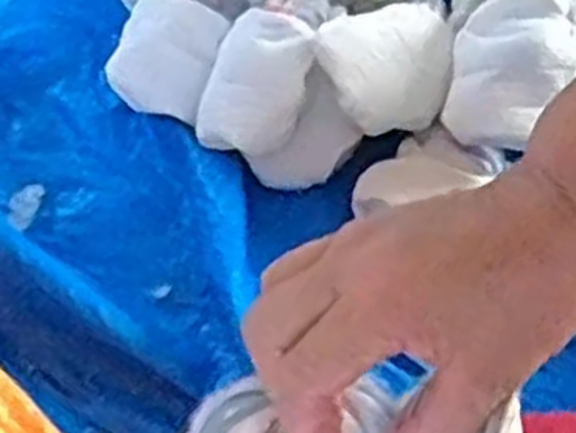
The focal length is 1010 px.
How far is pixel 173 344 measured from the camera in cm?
92.7

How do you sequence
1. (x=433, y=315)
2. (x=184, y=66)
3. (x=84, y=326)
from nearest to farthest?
(x=433, y=315) < (x=84, y=326) < (x=184, y=66)

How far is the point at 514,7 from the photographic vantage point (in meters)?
0.915

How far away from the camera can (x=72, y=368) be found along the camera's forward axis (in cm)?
92.8

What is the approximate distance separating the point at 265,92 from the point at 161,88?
4.76 inches

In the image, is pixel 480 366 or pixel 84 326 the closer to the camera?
pixel 480 366

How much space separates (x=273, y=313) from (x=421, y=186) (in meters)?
0.627

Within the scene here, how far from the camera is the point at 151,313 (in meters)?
0.953

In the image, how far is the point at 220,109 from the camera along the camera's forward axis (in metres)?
0.994

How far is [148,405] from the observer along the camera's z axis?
904mm

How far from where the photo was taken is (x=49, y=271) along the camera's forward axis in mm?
918

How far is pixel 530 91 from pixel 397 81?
124mm

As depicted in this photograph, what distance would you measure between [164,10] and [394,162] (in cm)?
27.4

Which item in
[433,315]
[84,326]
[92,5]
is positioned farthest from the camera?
[92,5]

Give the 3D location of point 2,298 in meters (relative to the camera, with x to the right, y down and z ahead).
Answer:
(-0.255, 0.073, 0.952)

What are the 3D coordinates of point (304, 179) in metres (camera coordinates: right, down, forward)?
(0.016, -0.036, 0.990)

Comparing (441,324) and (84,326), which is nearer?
(441,324)

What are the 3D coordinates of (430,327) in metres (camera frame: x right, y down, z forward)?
(0.047, 0.037, 0.330)

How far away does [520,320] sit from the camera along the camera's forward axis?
0.333m

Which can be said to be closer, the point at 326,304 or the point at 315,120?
the point at 326,304

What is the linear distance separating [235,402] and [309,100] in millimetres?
597

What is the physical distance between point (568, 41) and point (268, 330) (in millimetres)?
651

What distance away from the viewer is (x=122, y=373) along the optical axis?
3.006 feet
